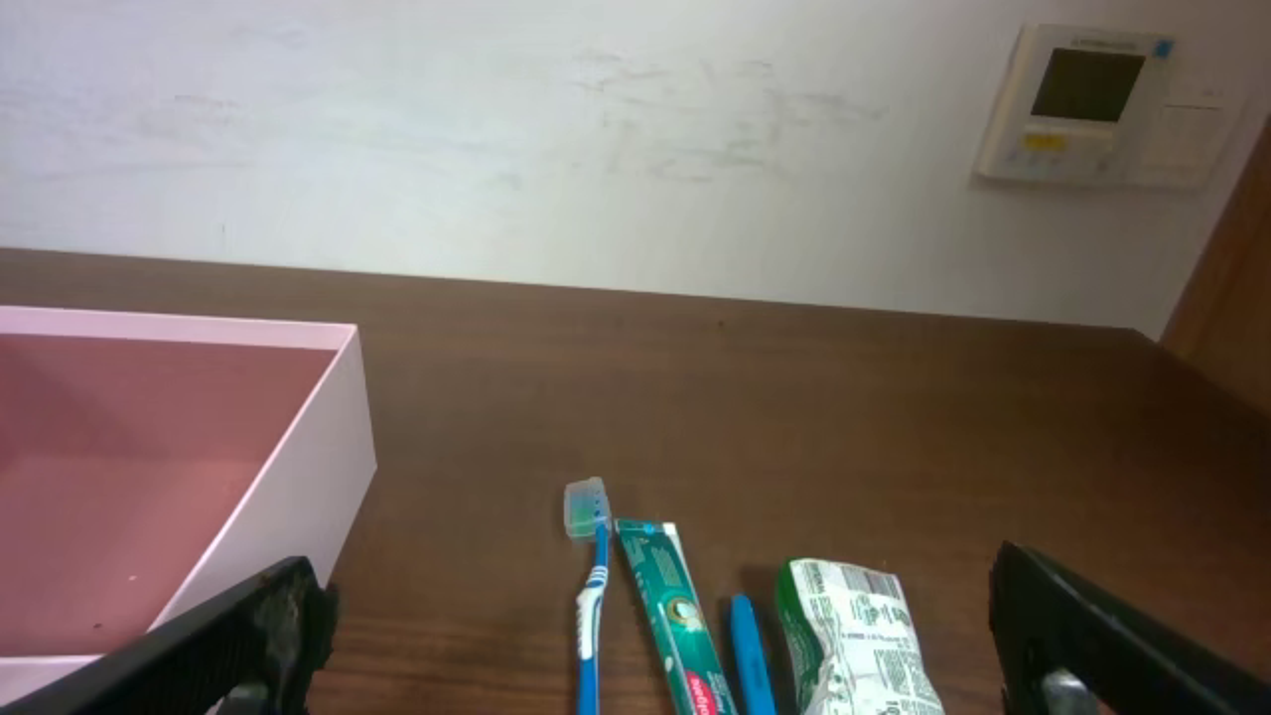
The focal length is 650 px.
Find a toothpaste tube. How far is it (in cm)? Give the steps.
Location: (668, 608)
Endpoints: (653, 625), (700, 609)
Size in pixels = √((700 − 653)² + (625 − 609)²) = 50 px
True size ≈ 2.2 cm
Depth = focal length × true size ÷ size in pixels = 650 × 2.2 ÷ 50 = 28.6 cm
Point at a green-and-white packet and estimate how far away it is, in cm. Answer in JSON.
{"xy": [856, 636], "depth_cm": 26.0}
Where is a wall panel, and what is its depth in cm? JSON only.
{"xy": [1091, 104], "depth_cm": 55.6}
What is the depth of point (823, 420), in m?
0.46
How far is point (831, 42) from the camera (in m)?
0.54
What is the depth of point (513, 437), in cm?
41.1
